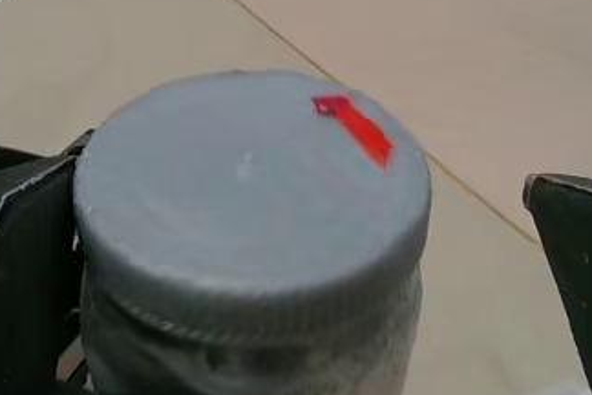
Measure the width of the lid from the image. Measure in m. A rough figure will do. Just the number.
0.04
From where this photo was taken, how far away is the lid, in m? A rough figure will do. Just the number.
0.09
